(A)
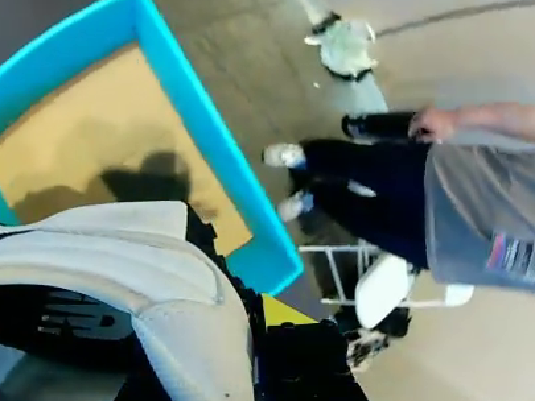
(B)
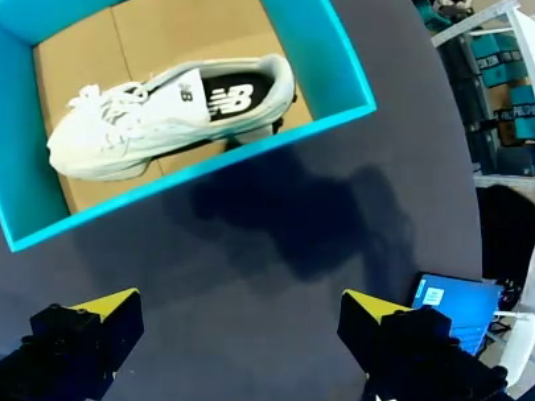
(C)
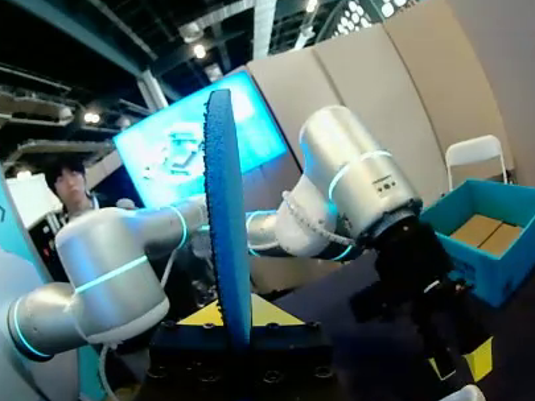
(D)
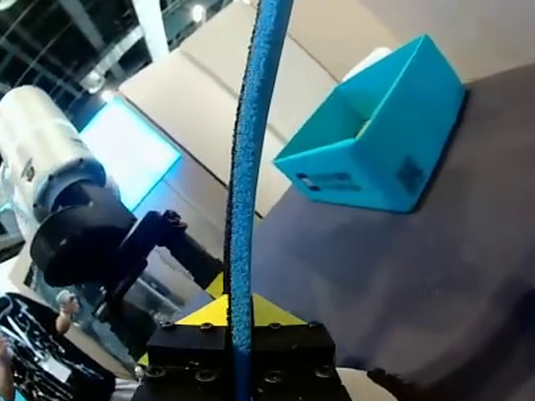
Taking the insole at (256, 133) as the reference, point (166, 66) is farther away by 71.4 inches.
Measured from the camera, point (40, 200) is 7.8 inches away.
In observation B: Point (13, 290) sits 11.5 inches from the camera.
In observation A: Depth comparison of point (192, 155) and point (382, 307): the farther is point (382, 307).
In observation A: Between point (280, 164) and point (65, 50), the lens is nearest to point (65, 50).
